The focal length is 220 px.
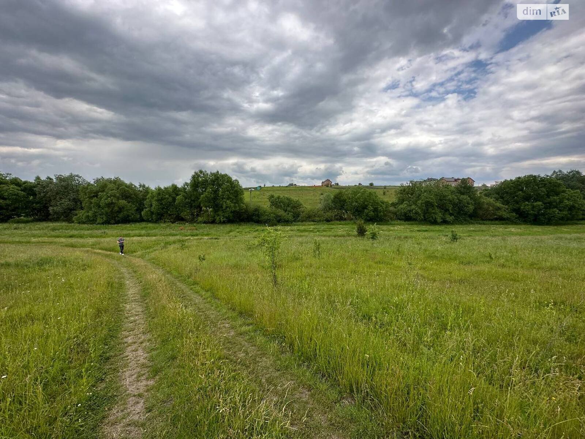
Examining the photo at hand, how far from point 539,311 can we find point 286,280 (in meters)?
8.28

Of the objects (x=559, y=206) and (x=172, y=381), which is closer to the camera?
(x=172, y=381)

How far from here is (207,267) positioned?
1280 centimetres

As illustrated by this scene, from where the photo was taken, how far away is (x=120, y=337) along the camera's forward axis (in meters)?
6.02

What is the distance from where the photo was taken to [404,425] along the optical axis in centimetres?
332

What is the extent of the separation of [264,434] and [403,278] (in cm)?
846

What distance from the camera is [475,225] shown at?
51906 millimetres

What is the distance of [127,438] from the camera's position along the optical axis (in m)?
3.16

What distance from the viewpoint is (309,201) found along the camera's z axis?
78.4m

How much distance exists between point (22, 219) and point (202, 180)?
44.6 metres

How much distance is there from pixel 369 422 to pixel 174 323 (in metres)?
5.41

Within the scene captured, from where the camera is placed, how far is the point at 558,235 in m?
36.1

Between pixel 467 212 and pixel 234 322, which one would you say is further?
pixel 467 212

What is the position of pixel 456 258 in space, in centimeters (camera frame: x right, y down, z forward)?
(1109, 261, 1495)

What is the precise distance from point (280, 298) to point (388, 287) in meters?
4.29

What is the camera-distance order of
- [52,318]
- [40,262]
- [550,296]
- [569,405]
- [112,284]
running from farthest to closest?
[40,262] → [112,284] → [550,296] → [52,318] → [569,405]

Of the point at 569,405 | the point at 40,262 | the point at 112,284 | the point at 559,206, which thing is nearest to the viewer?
the point at 569,405

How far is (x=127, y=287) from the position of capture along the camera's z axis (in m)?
10.5

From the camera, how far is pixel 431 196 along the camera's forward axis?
185ft

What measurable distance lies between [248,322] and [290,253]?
10.2 metres

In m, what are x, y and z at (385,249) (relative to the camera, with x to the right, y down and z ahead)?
(7.66, 2.49, 18.23)

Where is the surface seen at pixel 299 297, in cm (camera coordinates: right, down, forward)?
(27, 281, 798)

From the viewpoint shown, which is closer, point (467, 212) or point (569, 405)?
point (569, 405)
